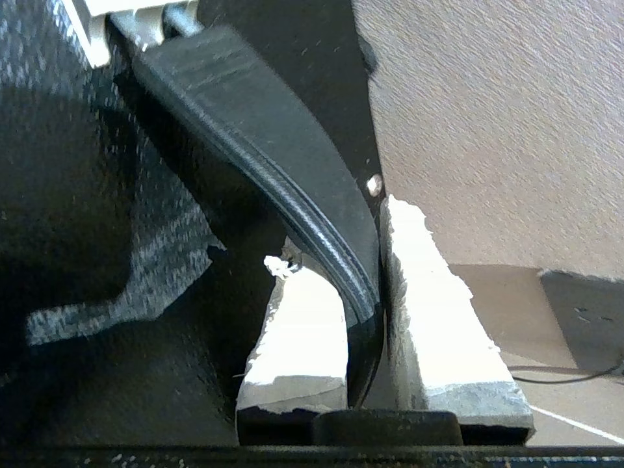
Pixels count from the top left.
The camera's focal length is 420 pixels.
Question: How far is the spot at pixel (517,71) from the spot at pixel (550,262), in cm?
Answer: 16.0 cm

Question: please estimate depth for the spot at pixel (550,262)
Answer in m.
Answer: 0.296 m

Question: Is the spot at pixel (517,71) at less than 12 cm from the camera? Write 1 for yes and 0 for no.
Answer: 0

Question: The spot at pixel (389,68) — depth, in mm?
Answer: 231 mm

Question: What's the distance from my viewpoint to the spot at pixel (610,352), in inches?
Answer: 13.7 in

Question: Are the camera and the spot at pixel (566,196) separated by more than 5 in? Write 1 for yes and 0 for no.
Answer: 1

